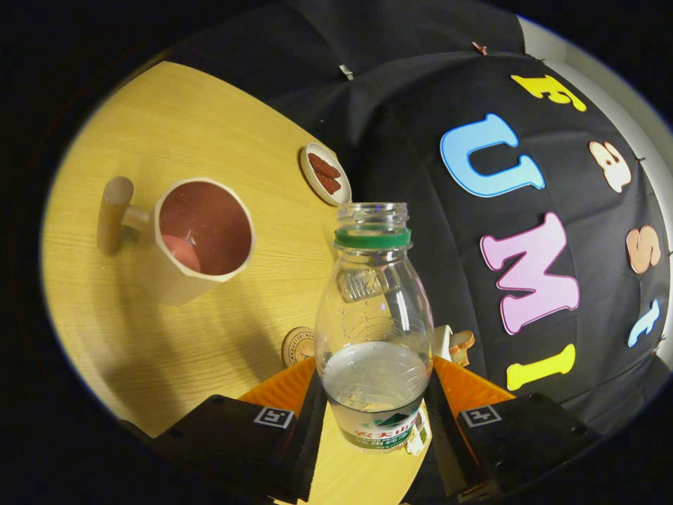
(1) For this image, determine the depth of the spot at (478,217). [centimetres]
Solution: Depth: 55.7 centimetres.
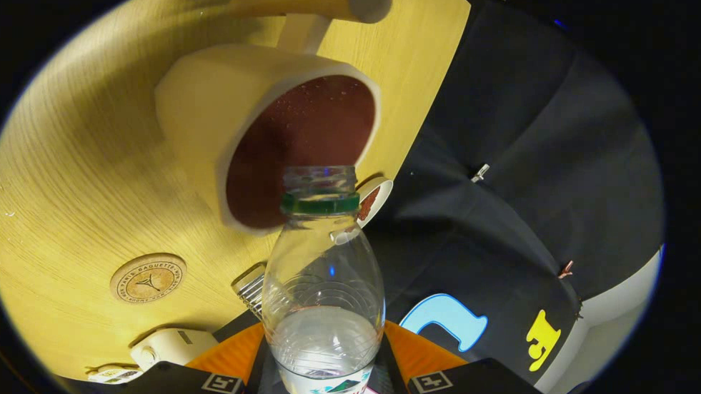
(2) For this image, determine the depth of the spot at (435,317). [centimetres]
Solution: Depth: 58.5 centimetres.
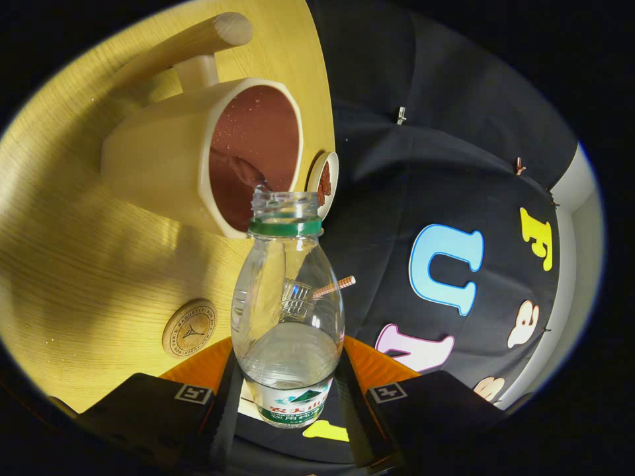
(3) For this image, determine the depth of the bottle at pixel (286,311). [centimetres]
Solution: Depth: 8.4 centimetres.
